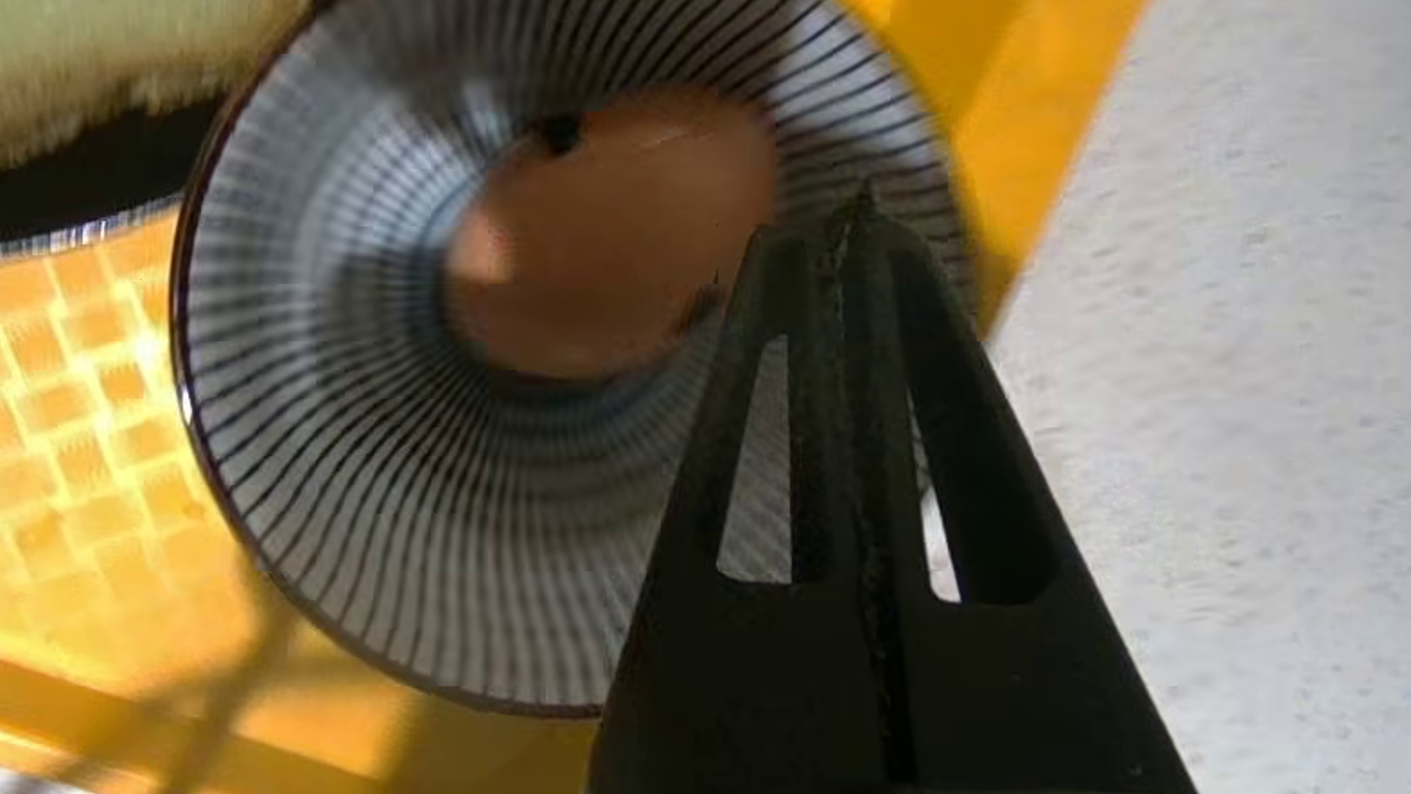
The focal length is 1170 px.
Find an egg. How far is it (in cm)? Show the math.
Pixel: (609, 227)
Opposite edges: (489, 363), (729, 99)
Size in pixels = sqrt((729 - 489)^2 + (363 - 99)^2) = 357 px
Real size: about 5.6 cm
Distance = focal length * real size / size in pixels = 1170 * 5.6 / 357 = 18.4 cm
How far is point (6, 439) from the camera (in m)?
0.187
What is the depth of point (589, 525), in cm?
18.4
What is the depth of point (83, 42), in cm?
15.7
